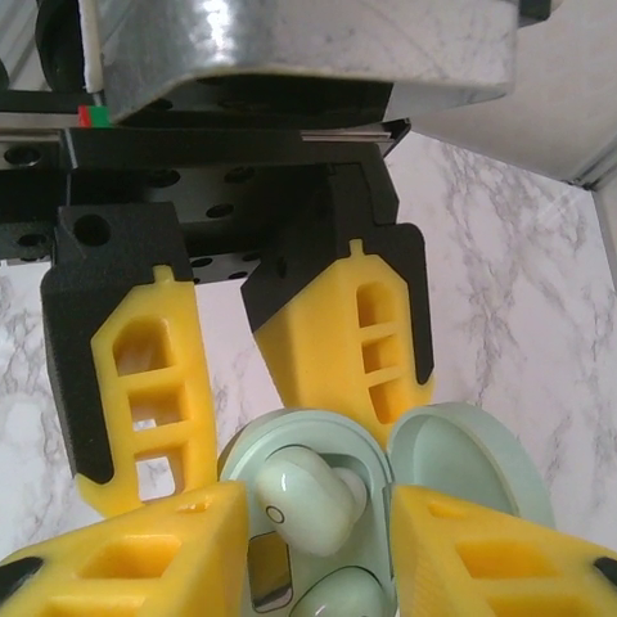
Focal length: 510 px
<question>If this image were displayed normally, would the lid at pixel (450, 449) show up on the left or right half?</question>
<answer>Right</answer>
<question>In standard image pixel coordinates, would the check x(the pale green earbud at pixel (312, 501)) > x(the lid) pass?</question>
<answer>No</answer>
